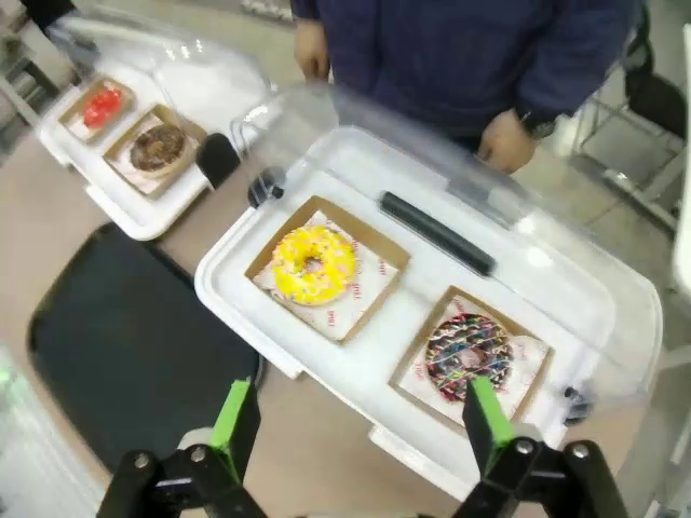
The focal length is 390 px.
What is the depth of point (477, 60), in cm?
39.0
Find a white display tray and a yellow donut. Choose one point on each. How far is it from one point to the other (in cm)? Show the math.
White display tray: at (356, 369), depth ~ 39.0 cm
Yellow donut: at (315, 263), depth ~ 40.8 cm
Offset in the image plane ~ 11.5 cm
Depth offset = 40.8 - 39.0 = 1.8 cm
Straight-line distance = sqrt(offset in the image plane**2 + depth offset**2) = sqrt(11.5**2 + 1.8**2) = 11.6 cm
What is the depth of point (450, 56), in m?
0.398
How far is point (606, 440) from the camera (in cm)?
32.4
